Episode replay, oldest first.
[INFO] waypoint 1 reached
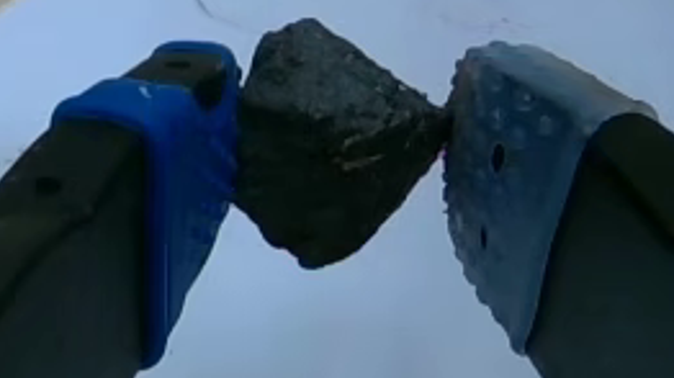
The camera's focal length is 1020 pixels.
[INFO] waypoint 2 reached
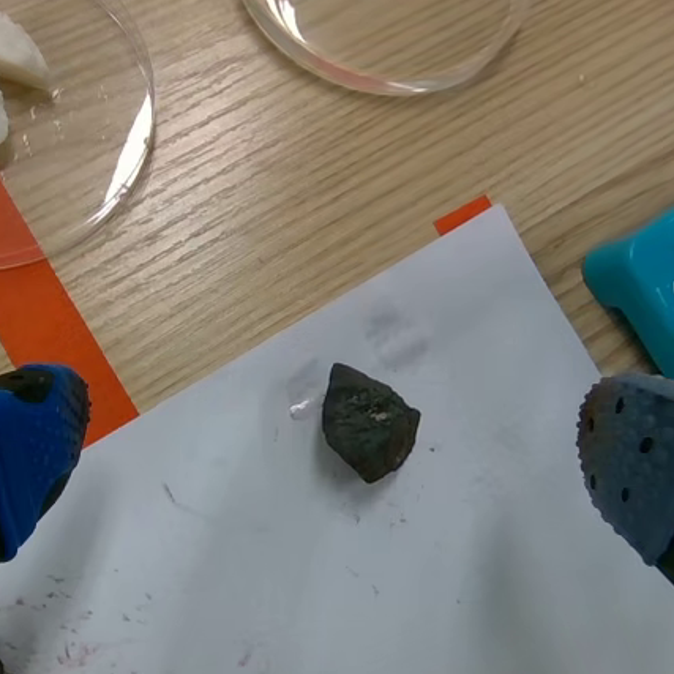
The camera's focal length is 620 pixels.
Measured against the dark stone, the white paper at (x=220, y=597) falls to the left in the image.
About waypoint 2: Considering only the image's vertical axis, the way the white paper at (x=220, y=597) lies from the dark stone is down.
